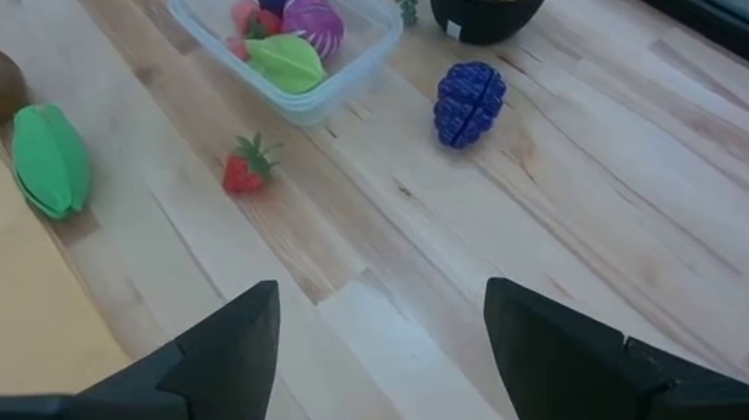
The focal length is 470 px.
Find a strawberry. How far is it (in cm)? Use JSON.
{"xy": [248, 168], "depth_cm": 32.5}
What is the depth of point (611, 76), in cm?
38.1
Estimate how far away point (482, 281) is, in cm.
30.5
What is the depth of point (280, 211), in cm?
33.7
